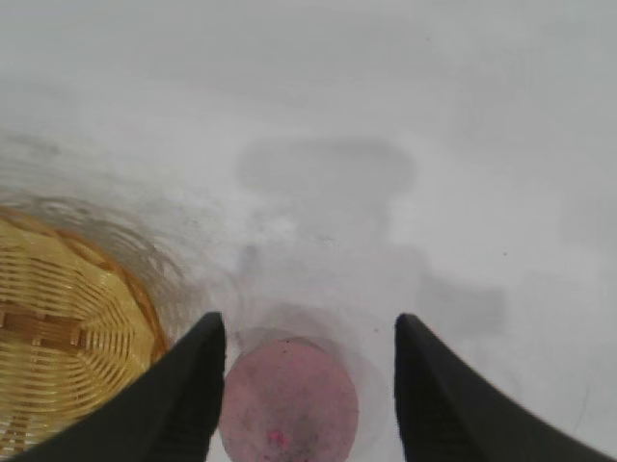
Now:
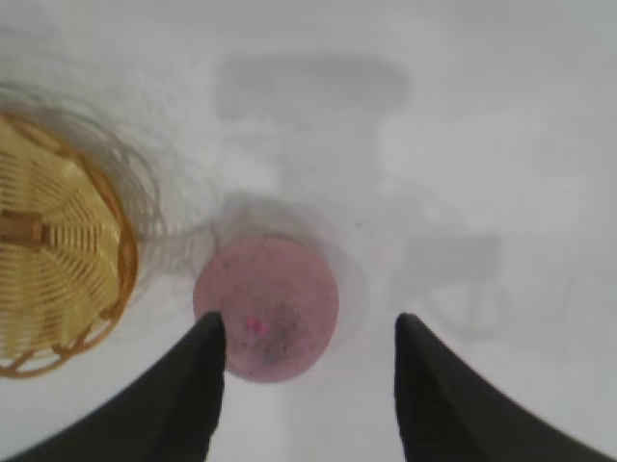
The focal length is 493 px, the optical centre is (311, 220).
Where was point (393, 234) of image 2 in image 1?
hidden
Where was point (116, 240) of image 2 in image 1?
[149, 344]
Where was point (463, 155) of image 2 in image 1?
[476, 264]
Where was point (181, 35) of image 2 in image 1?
[216, 157]
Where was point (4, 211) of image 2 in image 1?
[46, 316]
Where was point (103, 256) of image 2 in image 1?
[135, 360]
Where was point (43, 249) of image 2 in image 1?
[79, 353]
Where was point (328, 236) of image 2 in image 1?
[348, 341]
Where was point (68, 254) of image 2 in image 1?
[102, 358]
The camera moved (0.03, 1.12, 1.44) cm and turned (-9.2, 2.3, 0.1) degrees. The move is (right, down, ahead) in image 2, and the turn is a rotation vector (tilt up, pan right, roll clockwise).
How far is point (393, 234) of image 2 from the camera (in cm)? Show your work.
In image 1: hidden, so can't triangulate
Estimated depth ~ 21.6 cm
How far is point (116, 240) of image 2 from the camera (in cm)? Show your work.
In image 1: (149, 344)
Lens distortion: small
Without the rotation = (149, 344) rotated by (9.2, -2.3, -0.1) degrees = (132, 264)
Shift in y = 264 - 240 = 24 px
Pixels from centre = 264 - 220 = 44 px
Depth = (focal length * move down - pixels from centre * move ahead) / shift = (493 * 1.12 - 44 * 1.44) / 24 = (552.16 - 63.36) / 24 = 488.8 / 24 = 20.4 cm
